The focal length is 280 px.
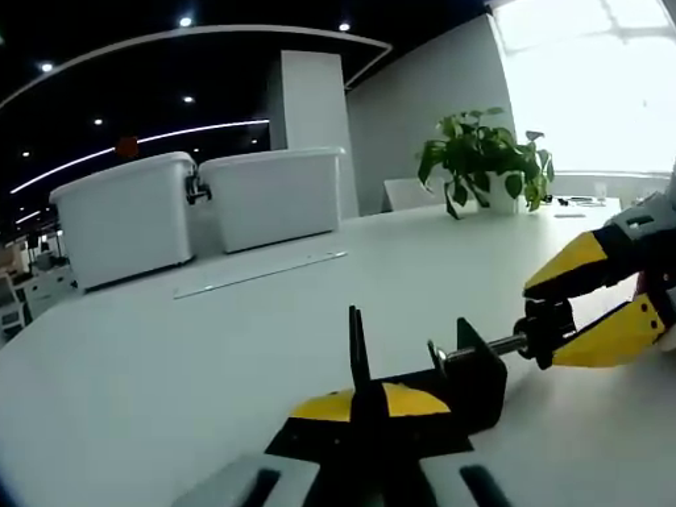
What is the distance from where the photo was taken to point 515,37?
1.52 m

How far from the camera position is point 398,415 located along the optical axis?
7.6cm

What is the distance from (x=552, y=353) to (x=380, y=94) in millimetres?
3983

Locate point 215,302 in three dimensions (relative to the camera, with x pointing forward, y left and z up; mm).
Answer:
(329, 158, -61)

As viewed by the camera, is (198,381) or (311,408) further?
(198,381)

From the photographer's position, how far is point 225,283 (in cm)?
41.2

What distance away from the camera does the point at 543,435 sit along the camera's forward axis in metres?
0.07

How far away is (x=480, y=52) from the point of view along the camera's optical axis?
191.5 cm

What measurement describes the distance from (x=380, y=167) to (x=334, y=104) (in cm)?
117.6

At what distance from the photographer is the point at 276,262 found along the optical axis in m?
0.51

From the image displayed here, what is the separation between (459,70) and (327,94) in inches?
58.13

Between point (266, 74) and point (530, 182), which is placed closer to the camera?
point (530, 182)

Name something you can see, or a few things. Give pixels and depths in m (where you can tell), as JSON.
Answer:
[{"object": "white desk", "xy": [139, 368]}, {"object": "clear flat strip", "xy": [257, 275]}, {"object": "black knob", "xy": [548, 325], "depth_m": 0.090}, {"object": "black clamp fixture", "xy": [471, 383], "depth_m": 0.092}, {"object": "potted plant", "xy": [481, 163], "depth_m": 0.648}, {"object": "threaded screw", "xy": [506, 345], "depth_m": 0.100}]

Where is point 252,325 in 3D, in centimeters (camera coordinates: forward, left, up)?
(24.7, 8.1, -6.7)

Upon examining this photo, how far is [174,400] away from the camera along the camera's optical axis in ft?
0.46

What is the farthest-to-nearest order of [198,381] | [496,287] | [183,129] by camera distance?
1. [183,129]
2. [496,287]
3. [198,381]

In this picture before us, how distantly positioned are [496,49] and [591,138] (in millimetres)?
1233

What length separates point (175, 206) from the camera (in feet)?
1.95
